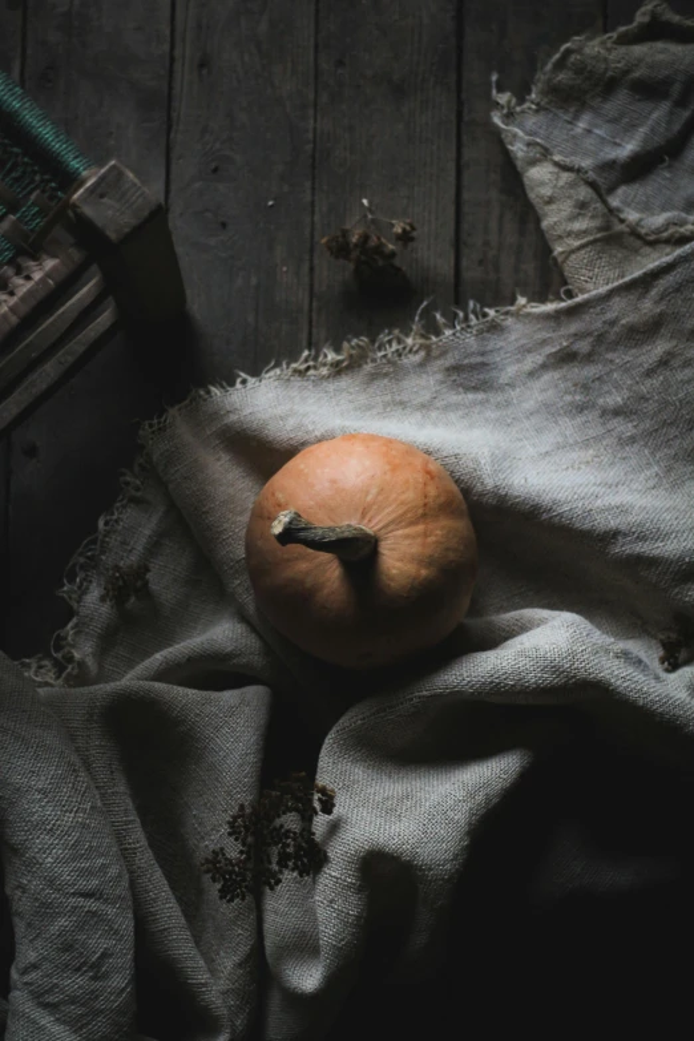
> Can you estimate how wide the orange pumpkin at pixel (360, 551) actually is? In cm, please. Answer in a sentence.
The real width of the orange pumpkin at pixel (360, 551) is roughly 17.4 centimeters.
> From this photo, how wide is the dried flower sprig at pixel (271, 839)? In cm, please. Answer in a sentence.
The dried flower sprig at pixel (271, 839) is approximately 7.4 centimeters in width.
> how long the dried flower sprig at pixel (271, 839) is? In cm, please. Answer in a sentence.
Judging from the image, the dried flower sprig at pixel (271, 839) is about 11.6 centimeters long.
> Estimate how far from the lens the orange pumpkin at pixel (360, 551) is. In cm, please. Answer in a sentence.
The distance from the camera to the orange pumpkin at pixel (360, 551) is 115.9 centimeters.
